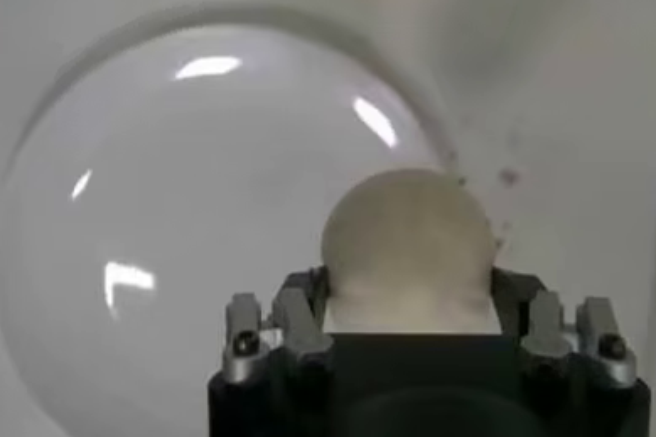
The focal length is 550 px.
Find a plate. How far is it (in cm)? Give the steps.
Position in the image: (177, 226)
Endpoints: (37, 393), (319, 44)
Size in pixels = √((319 - 37)² + (393 - 44)²) = 449 px
Physical size ≈ 29.9 cm
Depth = focal length · physical size / size in pixels = 550 · 29.9 / 449 = 36.6 cm
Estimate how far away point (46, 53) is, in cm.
38.2
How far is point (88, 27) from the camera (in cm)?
38.8
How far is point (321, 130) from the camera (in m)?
0.41
